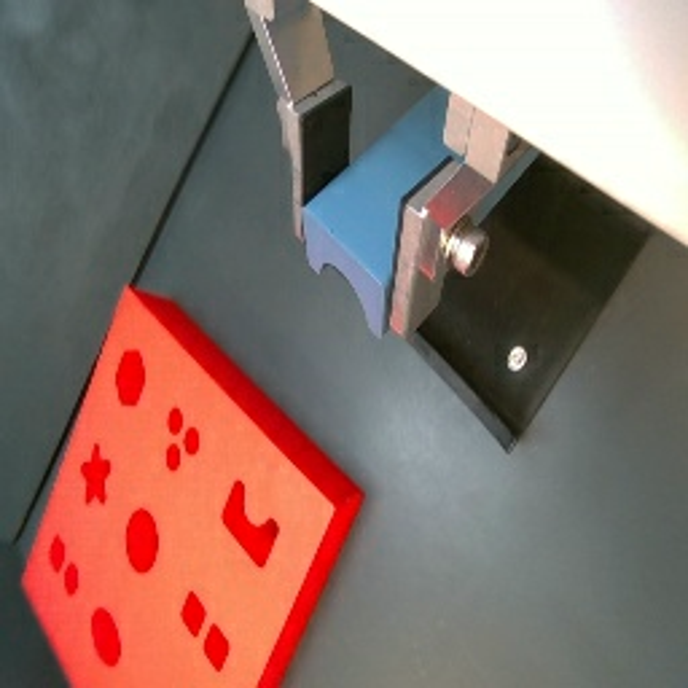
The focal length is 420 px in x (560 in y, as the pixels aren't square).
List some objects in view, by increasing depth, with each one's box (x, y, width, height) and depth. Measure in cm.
- black metal bracket: [408, 159, 242, 290]; 25.9 cm
- red shape sorter board: [22, 290, 341, 398]; 29.5 cm

